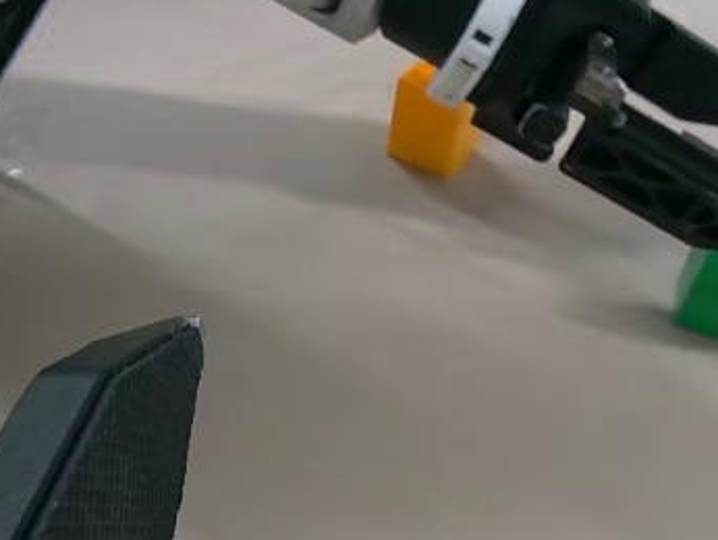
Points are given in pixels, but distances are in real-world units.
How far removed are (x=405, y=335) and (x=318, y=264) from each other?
0.04 meters

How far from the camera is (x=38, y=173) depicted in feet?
1.04

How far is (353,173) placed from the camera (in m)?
0.33

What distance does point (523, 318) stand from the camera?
28.0 centimetres

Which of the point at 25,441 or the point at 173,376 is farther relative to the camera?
the point at 173,376

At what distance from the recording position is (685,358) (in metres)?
0.27

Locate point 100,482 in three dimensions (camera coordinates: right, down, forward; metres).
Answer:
(-0.022, 0.018, 0.072)

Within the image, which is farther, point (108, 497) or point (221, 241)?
point (221, 241)

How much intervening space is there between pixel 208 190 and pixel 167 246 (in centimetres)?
3.6

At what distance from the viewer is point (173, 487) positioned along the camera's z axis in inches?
3.59

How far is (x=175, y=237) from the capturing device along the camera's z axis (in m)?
0.29

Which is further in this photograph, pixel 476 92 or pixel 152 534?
pixel 476 92

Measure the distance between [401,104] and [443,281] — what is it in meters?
0.07

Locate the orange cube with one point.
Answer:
(432, 115)

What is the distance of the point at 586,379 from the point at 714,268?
5.8cm

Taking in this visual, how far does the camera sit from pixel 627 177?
250mm

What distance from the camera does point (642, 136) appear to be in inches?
9.50

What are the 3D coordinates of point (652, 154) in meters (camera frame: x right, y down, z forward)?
(0.088, -0.035, 0.243)
